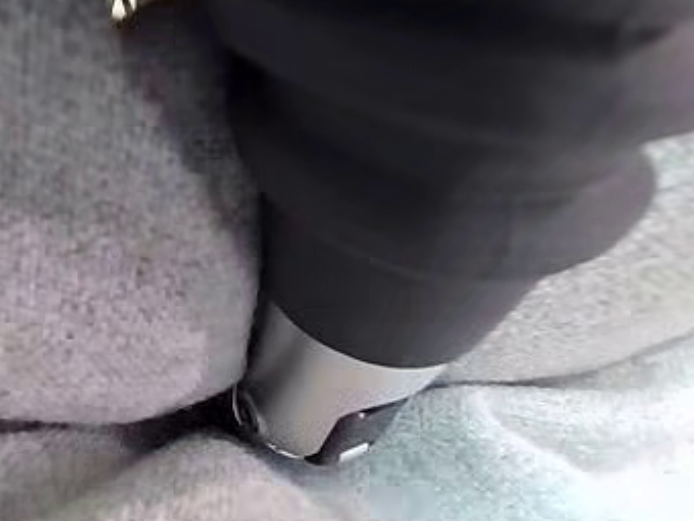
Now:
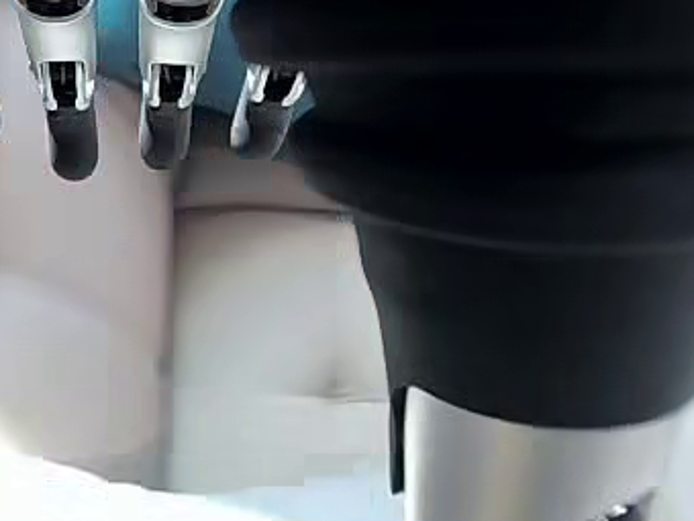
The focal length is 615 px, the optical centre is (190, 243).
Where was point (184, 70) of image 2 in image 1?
moved
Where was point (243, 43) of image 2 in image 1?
on the gripper
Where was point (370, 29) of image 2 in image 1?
on the gripper
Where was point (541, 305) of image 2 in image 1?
on the gripper
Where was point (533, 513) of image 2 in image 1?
moved
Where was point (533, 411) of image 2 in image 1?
on the gripper
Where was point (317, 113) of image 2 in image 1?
on the gripper
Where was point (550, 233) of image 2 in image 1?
on the gripper
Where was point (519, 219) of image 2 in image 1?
on the gripper
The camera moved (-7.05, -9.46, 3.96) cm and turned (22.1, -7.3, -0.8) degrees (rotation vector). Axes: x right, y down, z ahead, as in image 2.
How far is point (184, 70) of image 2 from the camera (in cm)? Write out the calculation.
Same point in image 1: it moved, so can't triangulate
Estimated depth: about 15.9 cm
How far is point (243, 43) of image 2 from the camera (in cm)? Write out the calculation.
Same point in image 1: it moves with the camera, so can't triangulate
Estimated depth: about 6.6 cm
